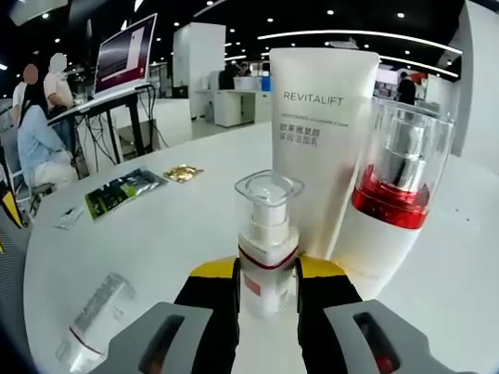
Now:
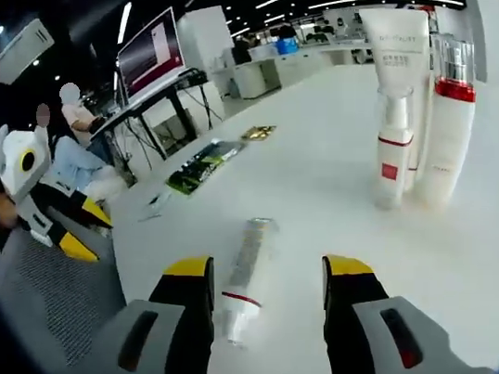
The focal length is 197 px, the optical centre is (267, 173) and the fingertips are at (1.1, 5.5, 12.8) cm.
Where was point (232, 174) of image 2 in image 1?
[137, 212]
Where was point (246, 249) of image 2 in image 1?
[94, 301]
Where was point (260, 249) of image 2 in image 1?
[104, 306]
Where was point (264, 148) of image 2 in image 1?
[179, 192]
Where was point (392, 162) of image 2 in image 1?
[255, 279]
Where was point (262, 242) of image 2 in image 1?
[108, 301]
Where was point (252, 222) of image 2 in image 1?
[109, 277]
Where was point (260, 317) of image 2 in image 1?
[99, 361]
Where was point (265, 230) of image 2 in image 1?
[116, 291]
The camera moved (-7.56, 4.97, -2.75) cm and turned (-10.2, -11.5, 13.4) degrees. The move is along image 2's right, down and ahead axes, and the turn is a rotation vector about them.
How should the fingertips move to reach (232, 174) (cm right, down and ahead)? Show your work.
In image 1: (137, 212)
Lens distortion: too large to triangulate
Estimated depth ≈ 31.2 cm
Right of the camera ≈ -5.7 cm
Down from the camera ≈ 0.3 cm
From the fingertips = (right, down, depth) - fingertips = (-5.7, 0.3, 31.2) - (1.1, 5.5, 12.8) = (-6.8, -5.2, 18.4) cm
Would closing now pinch that exact spot? no
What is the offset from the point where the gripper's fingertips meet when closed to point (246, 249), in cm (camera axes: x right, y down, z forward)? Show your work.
In image 1: (94, 301)
Lens distortion: too large to triangulate
Estimated depth ≈ 16.4 cm
Right of the camera ≈ -1.9 cm
Down from the camera ≈ 6.7 cm
From the fingertips = (right, down, depth) - fingertips = (-1.9, 6.7, 16.4) - (1.1, 5.5, 12.8) = (-3.0, 1.2, 3.6) cm
Would closing now pinch that exact spot? no
